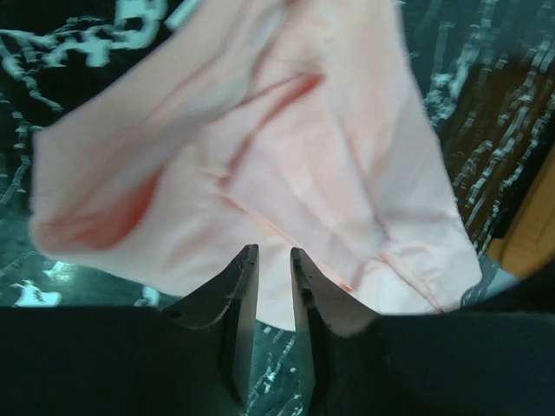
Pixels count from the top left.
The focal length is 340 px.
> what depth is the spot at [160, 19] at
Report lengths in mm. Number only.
145
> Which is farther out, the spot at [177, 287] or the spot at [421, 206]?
spot at [421, 206]
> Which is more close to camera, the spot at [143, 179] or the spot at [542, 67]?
spot at [143, 179]
